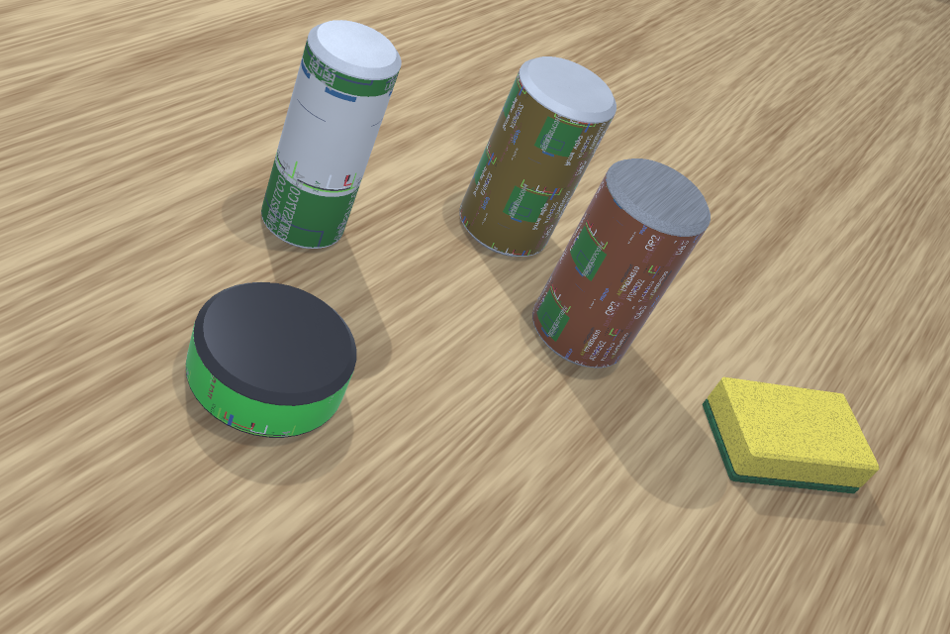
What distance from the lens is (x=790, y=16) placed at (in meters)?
1.205

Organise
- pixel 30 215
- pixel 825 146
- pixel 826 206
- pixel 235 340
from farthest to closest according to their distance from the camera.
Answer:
1. pixel 825 146
2. pixel 826 206
3. pixel 30 215
4. pixel 235 340

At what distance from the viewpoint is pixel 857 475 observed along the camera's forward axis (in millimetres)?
640

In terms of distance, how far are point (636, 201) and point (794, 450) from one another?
0.598 ft

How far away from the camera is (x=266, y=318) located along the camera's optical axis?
21.25 inches

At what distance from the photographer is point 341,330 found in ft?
1.812

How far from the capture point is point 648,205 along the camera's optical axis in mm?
578

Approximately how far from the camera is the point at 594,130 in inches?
25.06

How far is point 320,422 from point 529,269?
0.220 m

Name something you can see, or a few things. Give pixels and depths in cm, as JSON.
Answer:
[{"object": "can", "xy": [619, 262], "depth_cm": 59.2}]

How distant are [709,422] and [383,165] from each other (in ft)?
0.931

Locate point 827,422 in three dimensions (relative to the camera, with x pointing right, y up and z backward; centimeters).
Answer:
(22.2, -6.6, -65.2)

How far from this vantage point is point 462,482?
554 millimetres

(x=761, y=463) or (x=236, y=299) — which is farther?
(x=761, y=463)

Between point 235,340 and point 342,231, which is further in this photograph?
point 342,231

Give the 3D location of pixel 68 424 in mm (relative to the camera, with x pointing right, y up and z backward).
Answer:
(-195, -51, -496)

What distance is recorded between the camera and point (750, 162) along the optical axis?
91.9cm

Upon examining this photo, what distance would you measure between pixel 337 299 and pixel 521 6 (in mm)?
475
